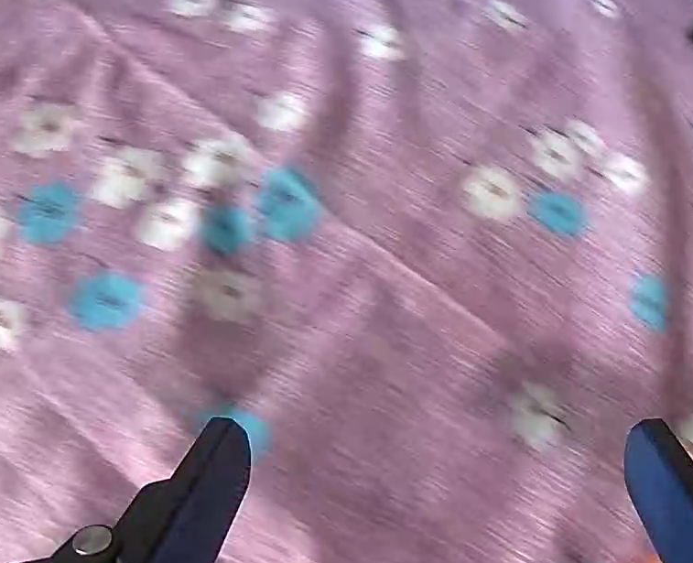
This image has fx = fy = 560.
Q1. Please tell me whether point (324,38) or point (654,380) is farther from the camera. Answer in a sentence.
A1. Depth comparison of point (324,38) and point (654,380): the farther is point (324,38).

Q2. Camera distance of the purple flowered bedsheet at (343,159) (meters)? Answer in a sentence.
A2. The depth of the purple flowered bedsheet at (343,159) is 0.216 metres.

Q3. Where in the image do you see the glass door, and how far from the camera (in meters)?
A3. I can't answer that: there isn't a glass door in the photo.

Q4. Any idea how far point (308,120) is from point (655,496) (meters)? Answer in a sentence.
A4. Measured point to point, point (308,120) and point (655,496) are 0.185 metres apart.

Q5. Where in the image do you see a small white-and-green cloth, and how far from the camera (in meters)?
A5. I can't spot any small white-and-green cloth.

